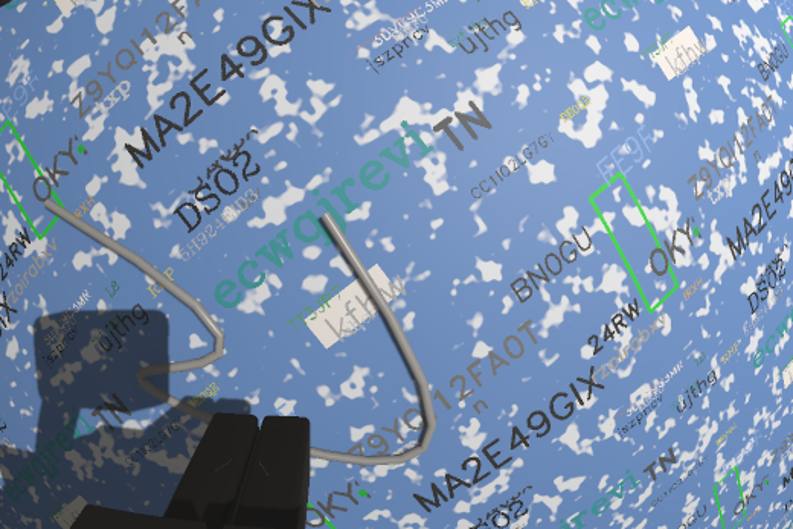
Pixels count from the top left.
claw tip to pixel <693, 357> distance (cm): 18.7
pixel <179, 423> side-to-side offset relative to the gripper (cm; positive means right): -4.6
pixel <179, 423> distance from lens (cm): 17.2
